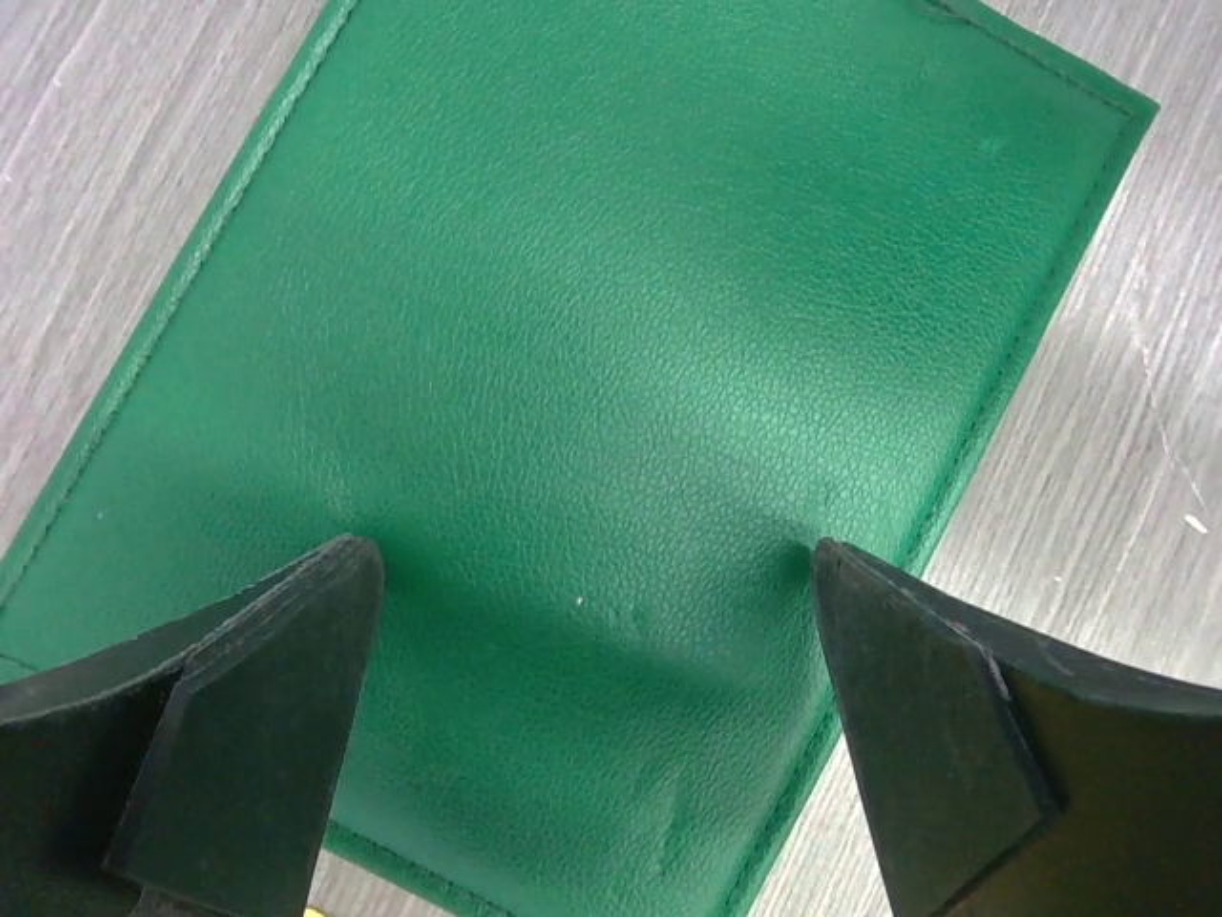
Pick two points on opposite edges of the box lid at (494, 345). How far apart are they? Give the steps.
True size ≈ 16.9 cm
Endpoints: (210, 201), (925, 564)
Apparent size = √((925 - 210)² + (564 - 201)²) = 802 px
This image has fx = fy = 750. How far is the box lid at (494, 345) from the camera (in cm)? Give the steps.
Depth = focal length × true size / apparent size = 750 × 16.9 / 802 = 15.8 cm
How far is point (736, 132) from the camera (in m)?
0.161
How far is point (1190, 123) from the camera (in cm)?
26.1
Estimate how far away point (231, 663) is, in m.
0.089
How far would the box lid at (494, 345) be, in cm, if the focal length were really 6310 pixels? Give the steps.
Depth = focal length × true size / apparent size = 6310 × 16.9 / 802 = 133.0 cm
